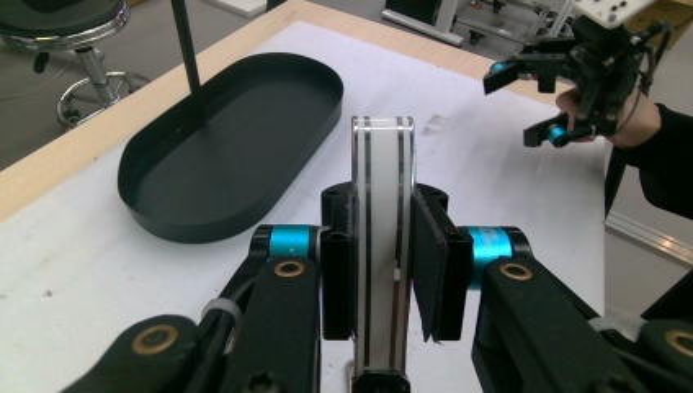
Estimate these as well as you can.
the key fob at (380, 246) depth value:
8.9 cm
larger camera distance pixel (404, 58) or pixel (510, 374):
Pixel (404, 58)
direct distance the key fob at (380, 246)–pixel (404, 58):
52.7 cm
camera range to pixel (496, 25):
212.2 cm
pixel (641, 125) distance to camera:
34.7 cm
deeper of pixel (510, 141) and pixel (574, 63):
Pixel (510, 141)
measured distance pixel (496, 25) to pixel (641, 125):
210.7 cm
